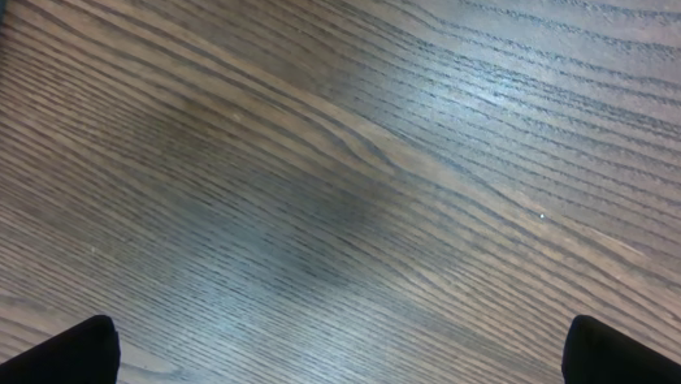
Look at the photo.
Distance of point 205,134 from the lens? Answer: 0.192 meters
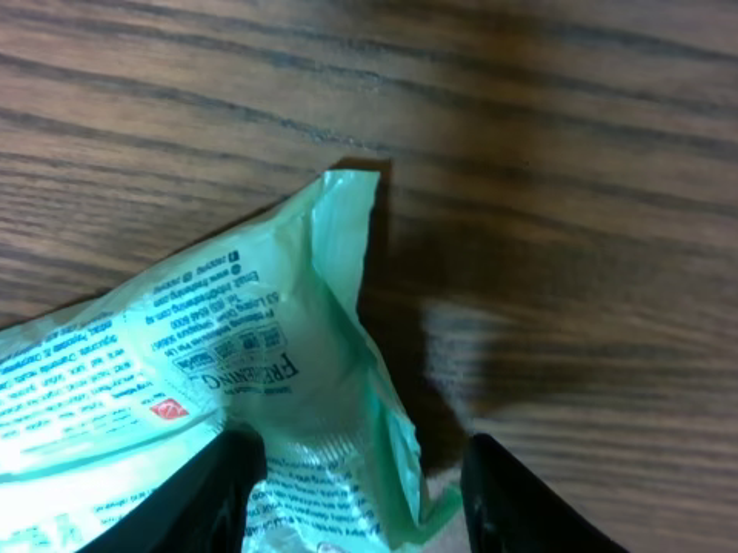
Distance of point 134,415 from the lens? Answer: 0.103 meters
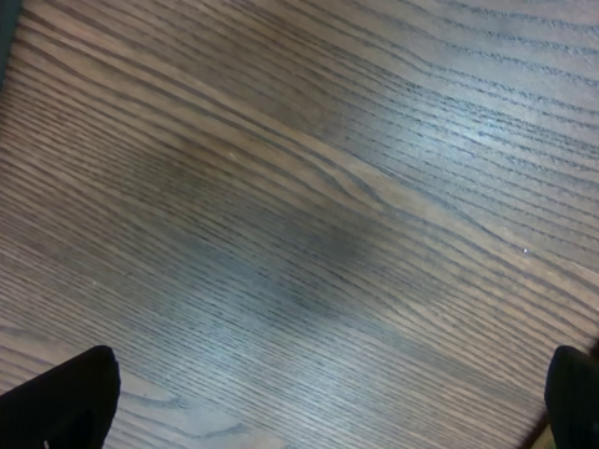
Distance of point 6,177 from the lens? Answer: 0.212 meters
